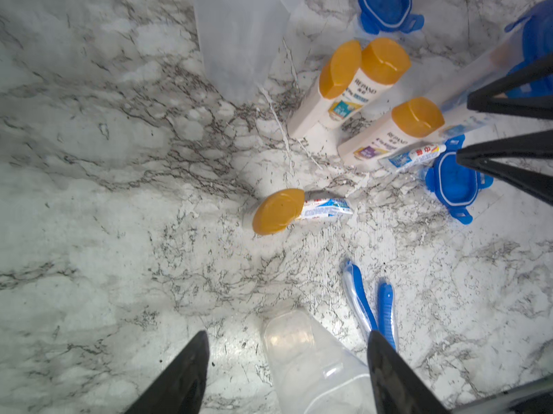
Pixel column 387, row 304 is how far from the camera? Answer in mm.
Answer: 286 millimetres
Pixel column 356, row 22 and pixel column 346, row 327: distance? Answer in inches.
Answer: 15 inches
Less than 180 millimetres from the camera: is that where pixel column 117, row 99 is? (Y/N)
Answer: N
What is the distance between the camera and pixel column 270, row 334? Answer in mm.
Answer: 257 millimetres
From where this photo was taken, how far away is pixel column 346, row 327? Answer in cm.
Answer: 29 centimetres
